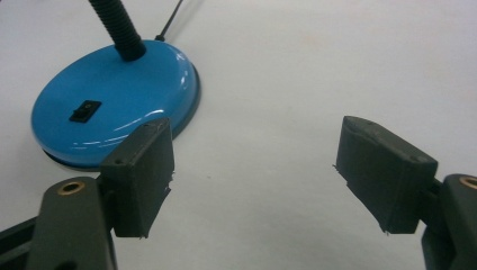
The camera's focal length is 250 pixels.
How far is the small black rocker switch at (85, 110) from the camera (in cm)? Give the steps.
Physical span ≈ 2.1 cm
Endpoints: (75, 121), (95, 101)
Apparent span = √((95 - 75)² + (121 - 101)²) = 28 px
Depth = focal length · physical span / apparent span = 250 · 2.1 / 28 = 18.8 cm
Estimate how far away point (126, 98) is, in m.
0.189
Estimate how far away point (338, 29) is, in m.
0.253
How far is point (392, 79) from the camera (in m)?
0.202
